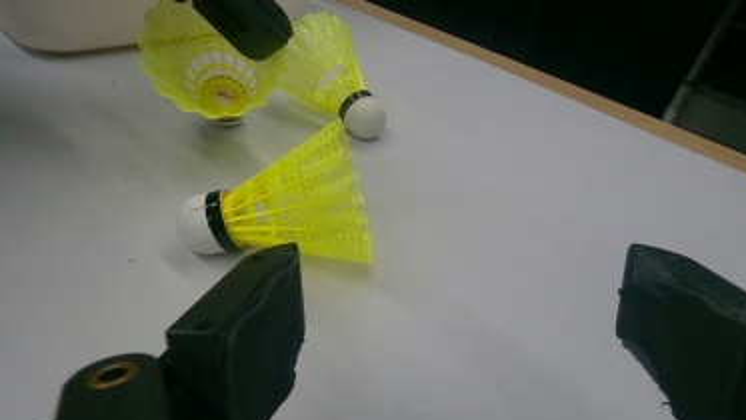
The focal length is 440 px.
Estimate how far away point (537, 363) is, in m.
0.176
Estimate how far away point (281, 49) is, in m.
0.242
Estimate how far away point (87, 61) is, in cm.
31.2
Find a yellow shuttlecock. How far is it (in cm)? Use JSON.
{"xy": [323, 79], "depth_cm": 28.0}
